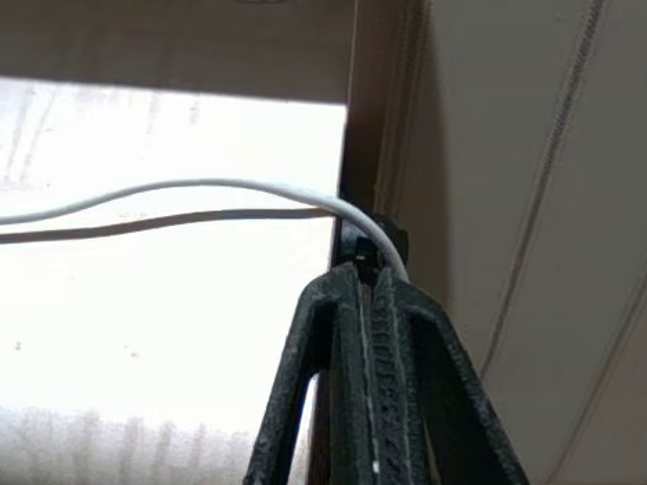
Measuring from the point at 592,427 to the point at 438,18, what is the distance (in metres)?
0.53

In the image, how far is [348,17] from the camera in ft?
1.68

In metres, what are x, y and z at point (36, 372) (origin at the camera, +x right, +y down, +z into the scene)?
(-0.105, 0.048, 0.326)

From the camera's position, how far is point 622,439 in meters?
0.99

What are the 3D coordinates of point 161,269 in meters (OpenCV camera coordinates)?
(-0.065, 0.011, 0.363)

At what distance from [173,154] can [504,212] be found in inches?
15.86

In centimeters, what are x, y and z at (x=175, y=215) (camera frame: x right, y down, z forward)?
(-6.3, -1.1, 38.6)

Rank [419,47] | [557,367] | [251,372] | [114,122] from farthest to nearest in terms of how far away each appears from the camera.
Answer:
[557,367]
[419,47]
[114,122]
[251,372]

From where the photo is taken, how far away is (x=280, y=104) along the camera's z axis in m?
0.45

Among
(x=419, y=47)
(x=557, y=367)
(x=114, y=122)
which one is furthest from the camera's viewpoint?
(x=557, y=367)

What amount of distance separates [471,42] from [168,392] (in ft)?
1.33

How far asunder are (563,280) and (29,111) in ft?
1.71

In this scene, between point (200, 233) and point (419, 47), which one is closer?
point (200, 233)

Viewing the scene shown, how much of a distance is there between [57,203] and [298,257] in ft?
0.33

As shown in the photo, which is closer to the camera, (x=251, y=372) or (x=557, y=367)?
(x=251, y=372)

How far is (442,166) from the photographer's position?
0.72m

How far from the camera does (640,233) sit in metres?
0.76

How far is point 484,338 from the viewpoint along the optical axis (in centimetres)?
87.3

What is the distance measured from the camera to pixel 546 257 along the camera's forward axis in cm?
79.3

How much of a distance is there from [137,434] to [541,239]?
53.3cm

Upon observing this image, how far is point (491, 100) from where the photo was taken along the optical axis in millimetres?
679

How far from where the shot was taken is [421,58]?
0.65 metres
